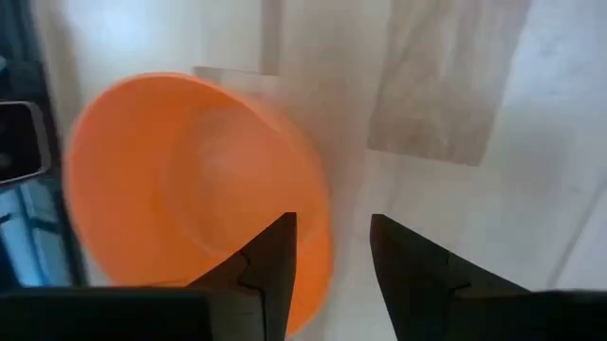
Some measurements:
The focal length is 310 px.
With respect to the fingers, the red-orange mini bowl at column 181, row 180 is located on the left.
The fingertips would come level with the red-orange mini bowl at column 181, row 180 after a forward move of 0.060m.
